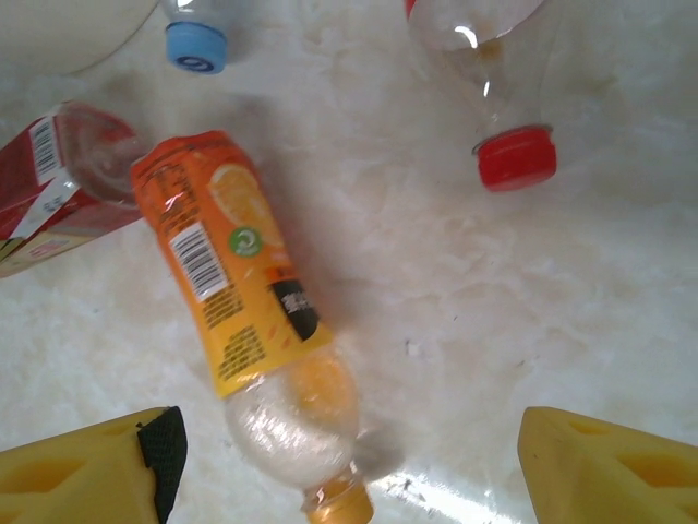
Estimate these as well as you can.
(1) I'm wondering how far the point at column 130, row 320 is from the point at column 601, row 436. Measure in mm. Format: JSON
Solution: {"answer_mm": 291}
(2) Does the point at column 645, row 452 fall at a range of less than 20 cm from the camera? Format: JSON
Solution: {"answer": true}
